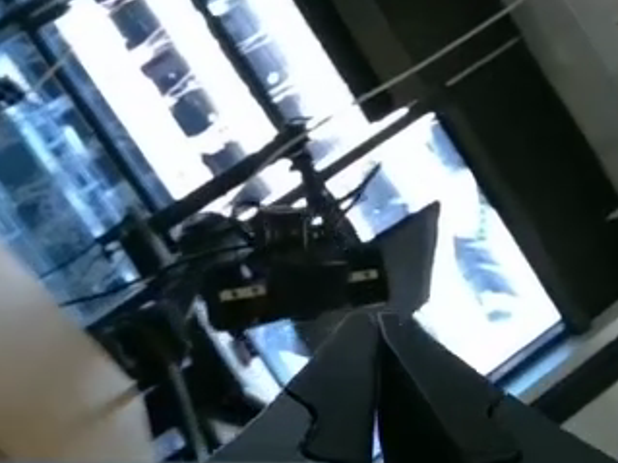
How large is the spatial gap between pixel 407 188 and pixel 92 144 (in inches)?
71.24

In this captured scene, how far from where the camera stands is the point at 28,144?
3342 mm

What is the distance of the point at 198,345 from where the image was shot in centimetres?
114.4

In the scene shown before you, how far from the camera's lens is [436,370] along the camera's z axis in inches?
3.15

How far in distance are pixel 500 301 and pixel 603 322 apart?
59.0cm

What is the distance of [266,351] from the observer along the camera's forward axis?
144.0 centimetres

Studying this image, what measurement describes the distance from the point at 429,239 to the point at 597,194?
2760 millimetres

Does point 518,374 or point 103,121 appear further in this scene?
point 518,374

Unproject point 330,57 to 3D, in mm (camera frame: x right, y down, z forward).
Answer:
(120, -979, 3522)

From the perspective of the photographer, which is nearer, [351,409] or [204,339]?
[351,409]

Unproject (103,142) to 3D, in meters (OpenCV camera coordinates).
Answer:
(-1.122, -0.487, 3.428)

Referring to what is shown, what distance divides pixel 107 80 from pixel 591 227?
289.3 cm

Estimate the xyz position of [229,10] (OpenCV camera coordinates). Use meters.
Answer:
(-0.440, -1.224, 3.472)

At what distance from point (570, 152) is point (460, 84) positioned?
0.767m

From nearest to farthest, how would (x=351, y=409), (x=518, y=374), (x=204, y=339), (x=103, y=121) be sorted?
(x=351, y=409) < (x=204, y=339) < (x=103, y=121) < (x=518, y=374)

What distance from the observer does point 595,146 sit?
3610 mm

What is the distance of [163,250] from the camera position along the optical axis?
125.3cm

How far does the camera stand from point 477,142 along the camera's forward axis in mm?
3575

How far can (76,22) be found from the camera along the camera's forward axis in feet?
11.137

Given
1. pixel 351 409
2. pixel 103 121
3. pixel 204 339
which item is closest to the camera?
pixel 351 409

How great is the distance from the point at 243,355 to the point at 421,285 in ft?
1.612

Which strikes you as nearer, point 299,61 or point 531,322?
point 299,61

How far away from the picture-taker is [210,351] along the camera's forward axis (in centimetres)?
114.2
